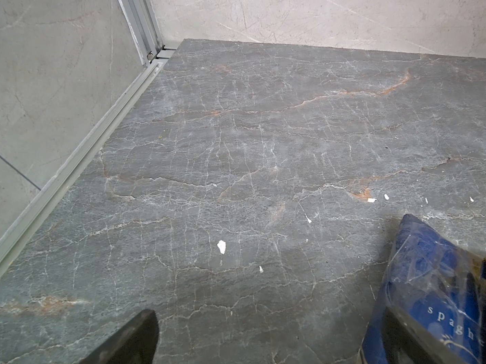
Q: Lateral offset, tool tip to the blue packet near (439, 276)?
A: right: 9.8 cm
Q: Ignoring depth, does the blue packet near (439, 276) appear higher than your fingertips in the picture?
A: yes
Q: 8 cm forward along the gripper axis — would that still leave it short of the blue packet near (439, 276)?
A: no
